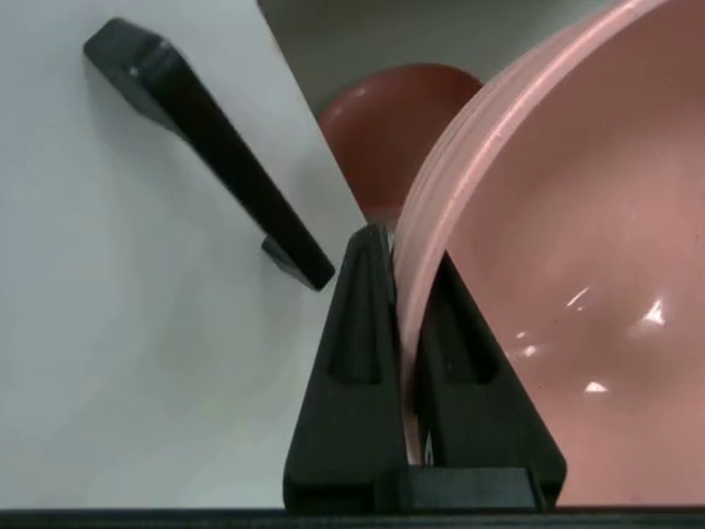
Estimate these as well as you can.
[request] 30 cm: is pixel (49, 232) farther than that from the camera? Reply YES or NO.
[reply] NO.
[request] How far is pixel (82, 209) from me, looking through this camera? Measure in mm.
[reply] It's about 117 mm away.
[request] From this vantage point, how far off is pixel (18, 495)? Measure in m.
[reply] 0.135 m or so.
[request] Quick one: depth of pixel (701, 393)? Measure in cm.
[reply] I'd estimate 15.7 cm.
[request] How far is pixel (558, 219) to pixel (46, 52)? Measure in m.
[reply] Somewhere around 0.140 m.
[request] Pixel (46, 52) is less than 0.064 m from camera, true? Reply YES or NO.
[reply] NO.
